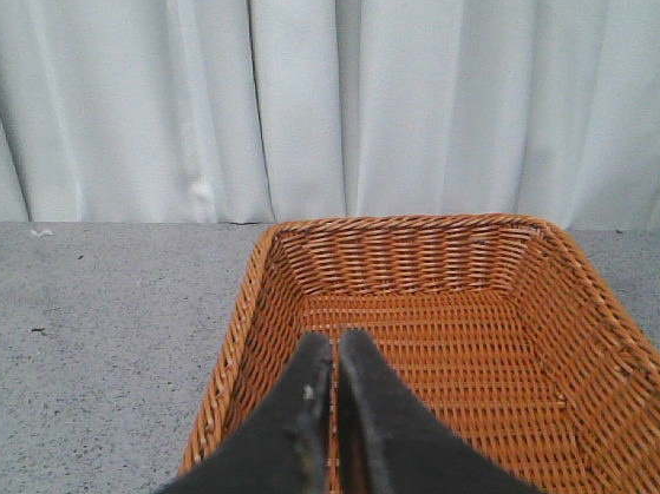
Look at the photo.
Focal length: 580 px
Along the camera's viewing axis, the spot at pixel 104,90 is 59.6 centimetres out.
From the lens, the spot at pixel 640,89 is about 53.2 centimetres away.
Measured from the camera, the spot at pixel 4,221 is 67.9 centimetres away.
From the spot at pixel 514,346 to the spot at pixel 4,221 it is 58.0 centimetres.
Along the camera's viewing axis, the spot at pixel 112,356 is 44.6 centimetres out.
Along the camera's viewing axis, the spot at pixel 625,45 is 52.0 centimetres out.
From the viewpoint of this photo, the spot at pixel 514,346 is 42.0 centimetres away.
